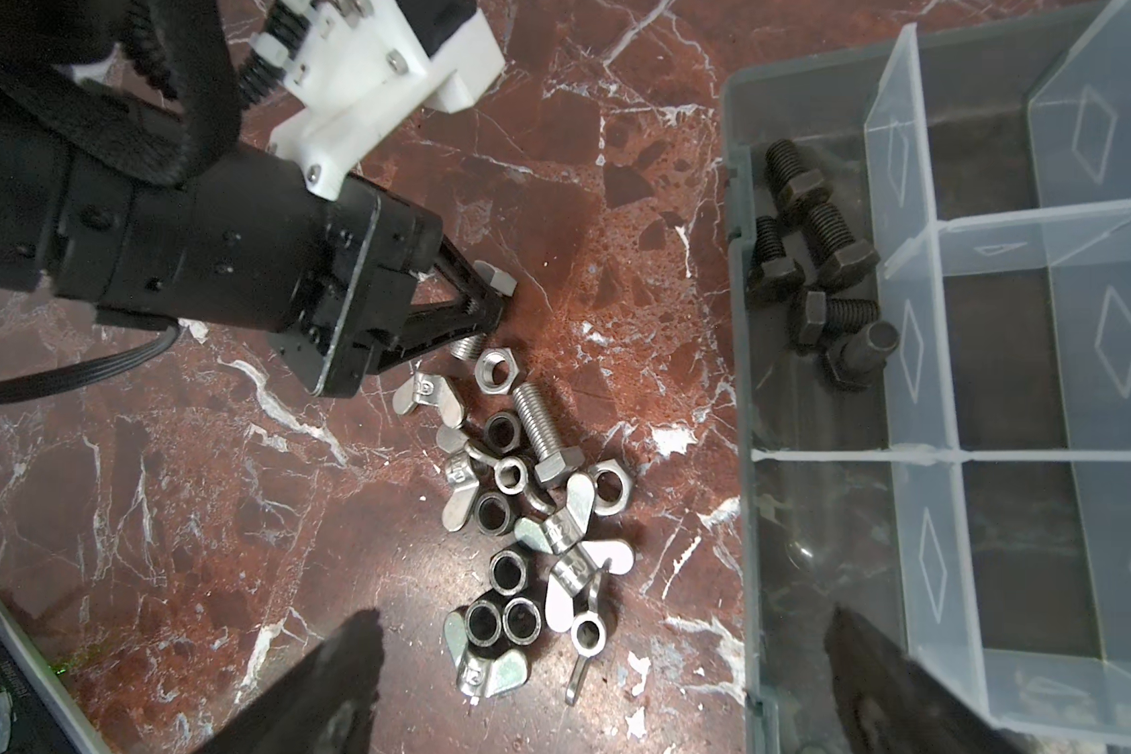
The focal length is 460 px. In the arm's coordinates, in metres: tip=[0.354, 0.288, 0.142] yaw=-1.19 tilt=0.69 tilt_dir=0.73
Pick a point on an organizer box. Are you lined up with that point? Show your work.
Organizer box: pixel (747, 383)
Spot straight below the gripper: (669, 533)
Offset right in the image ≈ 0.038 m
Offset up in the image ≈ 0.059 m
Image right, in the arm's axes = (cos(yaw), sin(yaw)) = (cos(-1.19), sin(-1.19)) = (0.372, -0.928)
Image up, in the arm's axes = (-sin(yaw), cos(yaw)) = (0.928, 0.372)
Move = offset right × image right + offset up × image up = 0.038 × (0.372, -0.928) + 0.059 × (0.928, 0.372) = (0.069, -0.013) m
Goal = tip + move = (0.354, 0.288) + (0.069, -0.013) = (0.423, 0.275) m
Distance to move = √(0.069² + (-0.013)²) = 0.070 m
Lined up (within 0.02 m)? 0.070 ≥ 0.02, so no
